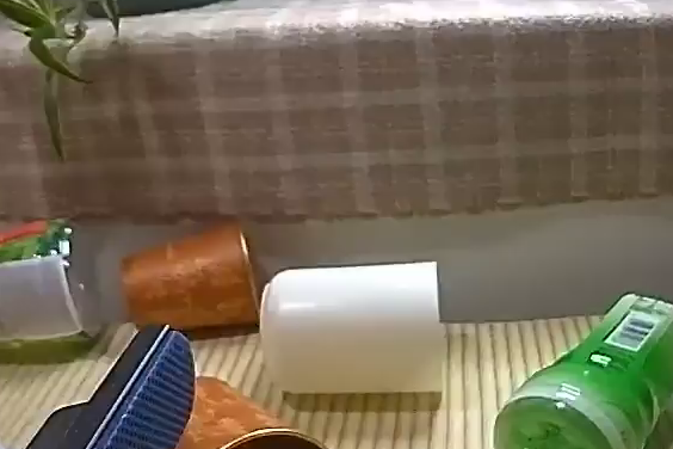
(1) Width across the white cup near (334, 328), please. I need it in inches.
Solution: I'd estimate 3.7 in.
